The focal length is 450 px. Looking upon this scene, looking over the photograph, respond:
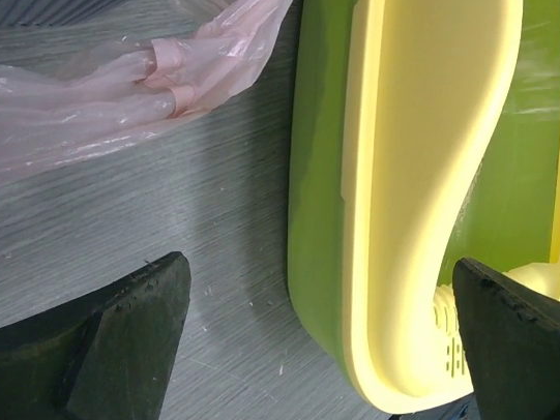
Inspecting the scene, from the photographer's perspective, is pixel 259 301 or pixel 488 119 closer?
pixel 488 119

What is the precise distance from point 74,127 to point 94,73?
1.2cm

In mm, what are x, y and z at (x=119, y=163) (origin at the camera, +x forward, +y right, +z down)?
(243, -83, -24)

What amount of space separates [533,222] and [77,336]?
41.2 centimetres

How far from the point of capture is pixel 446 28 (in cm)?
20.2

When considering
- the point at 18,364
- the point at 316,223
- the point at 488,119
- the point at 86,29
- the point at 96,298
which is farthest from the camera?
the point at 316,223

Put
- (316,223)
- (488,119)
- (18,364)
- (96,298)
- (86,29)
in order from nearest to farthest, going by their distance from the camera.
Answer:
1. (18,364)
2. (96,298)
3. (488,119)
4. (86,29)
5. (316,223)

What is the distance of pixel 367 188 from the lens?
22.5 cm

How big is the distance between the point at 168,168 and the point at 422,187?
140 mm

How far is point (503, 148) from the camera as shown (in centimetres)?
42.2

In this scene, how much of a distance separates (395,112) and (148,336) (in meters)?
0.158

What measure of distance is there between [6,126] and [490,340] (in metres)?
0.116

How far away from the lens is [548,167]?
39.3 cm

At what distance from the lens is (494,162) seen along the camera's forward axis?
1.397ft

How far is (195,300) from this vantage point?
0.900 ft

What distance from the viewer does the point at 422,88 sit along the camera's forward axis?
0.688ft

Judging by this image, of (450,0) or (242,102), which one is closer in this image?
(450,0)

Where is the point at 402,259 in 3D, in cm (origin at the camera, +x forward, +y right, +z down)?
(21.8, 6.1, 2.4)

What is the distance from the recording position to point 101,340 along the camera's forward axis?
0.095 metres

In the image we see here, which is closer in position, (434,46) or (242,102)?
(434,46)

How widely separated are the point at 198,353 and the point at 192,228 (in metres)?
0.077

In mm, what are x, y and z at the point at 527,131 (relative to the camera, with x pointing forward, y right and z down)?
(407, 239, -76)

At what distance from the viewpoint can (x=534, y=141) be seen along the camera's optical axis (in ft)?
1.320
